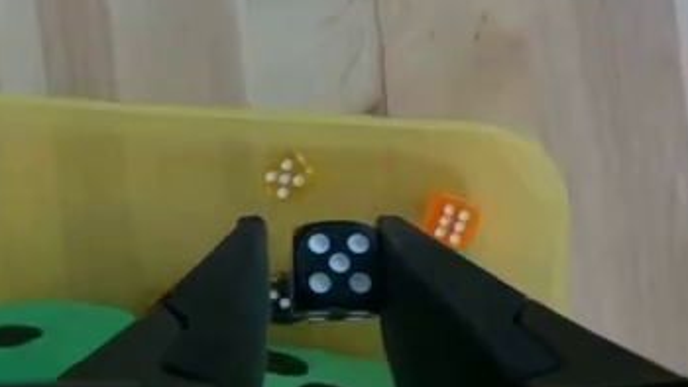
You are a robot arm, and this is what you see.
Please estimate how far the yellow tray located at 42,207 lies from the tiny yellow die located at 287,175.
Options: 7.3 in | 2.4 in | 3.5 in | 5.0 in
3.5 in

What is the depth value of the green die located at 42,356?
Options: 3.4 in | 6.6 in | 12.9 in
6.6 in

Compare the depth of the small black die located at 335,268 and the yellow tray located at 42,207; which is closer to the camera?
Options: the small black die | the yellow tray
the small black die

Tell me the distance from the viewpoint to the tiny yellow die located at 287,175.
Options: 14.1 in | 8.3 in | 24.1 in
8.3 in

